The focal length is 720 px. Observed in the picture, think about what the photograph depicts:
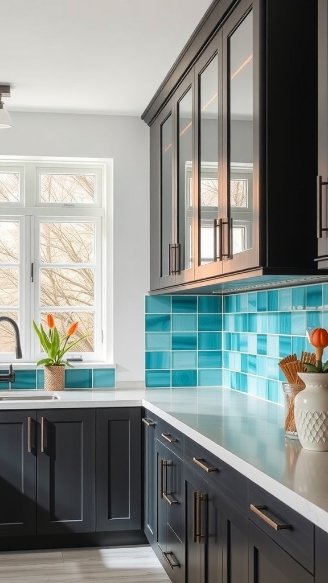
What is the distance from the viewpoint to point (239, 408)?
3188mm

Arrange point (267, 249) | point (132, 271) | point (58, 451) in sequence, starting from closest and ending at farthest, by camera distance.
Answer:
point (267, 249), point (58, 451), point (132, 271)

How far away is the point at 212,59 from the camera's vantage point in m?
2.88

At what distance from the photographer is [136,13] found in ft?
9.58

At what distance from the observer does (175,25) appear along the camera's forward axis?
3.05 meters

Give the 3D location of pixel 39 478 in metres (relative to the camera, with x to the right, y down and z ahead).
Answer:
(-0.64, 0.97, 3.70)

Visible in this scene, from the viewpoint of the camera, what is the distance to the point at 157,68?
11.8 ft

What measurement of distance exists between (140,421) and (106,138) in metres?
1.76

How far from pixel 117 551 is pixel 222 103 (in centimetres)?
235

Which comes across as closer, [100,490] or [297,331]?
[297,331]

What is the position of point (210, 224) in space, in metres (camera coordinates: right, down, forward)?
(0.19, -0.27, 2.92)

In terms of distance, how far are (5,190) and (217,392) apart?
1804 millimetres

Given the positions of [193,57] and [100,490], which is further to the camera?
[100,490]

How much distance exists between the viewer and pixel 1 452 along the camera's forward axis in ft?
12.1

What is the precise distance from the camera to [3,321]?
14.2 ft

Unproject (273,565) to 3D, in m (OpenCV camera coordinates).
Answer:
(0.27, 0.66, 1.74)

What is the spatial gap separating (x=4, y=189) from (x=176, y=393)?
1.67 meters

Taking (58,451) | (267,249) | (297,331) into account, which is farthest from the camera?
(58,451)

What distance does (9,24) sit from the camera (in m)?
3.00

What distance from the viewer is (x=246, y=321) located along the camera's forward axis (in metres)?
3.87

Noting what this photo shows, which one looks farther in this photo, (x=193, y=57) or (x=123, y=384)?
(x=123, y=384)

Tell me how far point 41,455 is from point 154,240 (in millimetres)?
1381

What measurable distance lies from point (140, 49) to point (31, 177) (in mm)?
1414
